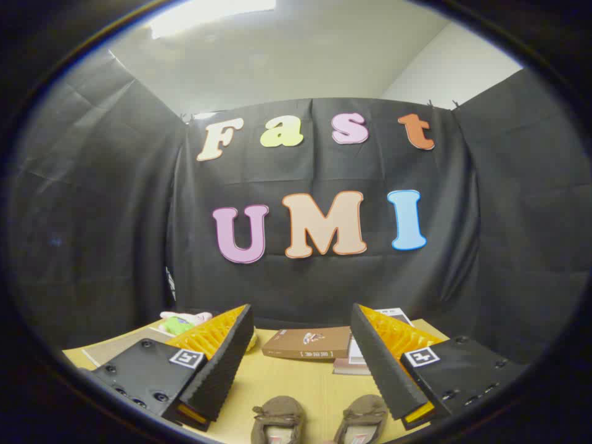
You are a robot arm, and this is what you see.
> Tell me how far it is between the flat brown storage box at pixel (x=306, y=343) and the spot at pixel (x=207, y=222).
[a] 83.1 cm [b] 53.3 cm [c] 129.6 cm [d] 34.2 cm
a
> Does the camera see the spot at pixel (x=267, y=177) from a shorter distance than the flat brown storage box at pixel (x=306, y=343)?
[a] No [b] Yes
a
> what depth is the spot at pixel (x=364, y=147) at
[a] 91.1 cm [b] 157.9 cm
a
> How far does the camera sit from the spot at pixel (x=168, y=193)?
[a] 71.1 cm [b] 48.8 cm [c] 103.6 cm [d] 150.9 cm
c
> Please report the distance between the lens and the spot at pixel (x=341, y=157).
[a] 92.7 cm [b] 62.8 cm
a
> the depth at the spot at pixel (x=207, y=222)?
[a] 101.9 cm [b] 194.8 cm
a
